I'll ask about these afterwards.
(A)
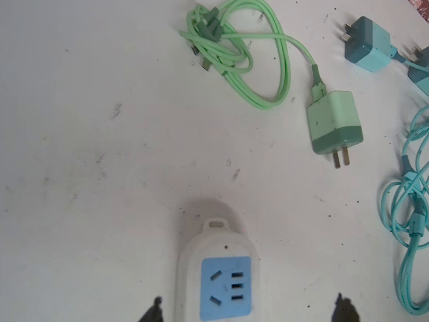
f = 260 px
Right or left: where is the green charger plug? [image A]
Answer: right
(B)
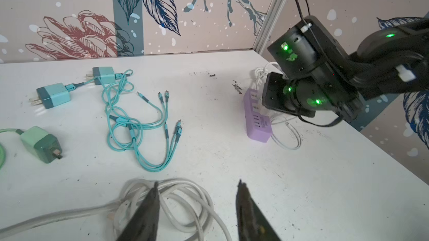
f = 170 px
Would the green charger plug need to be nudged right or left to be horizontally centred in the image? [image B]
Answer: right
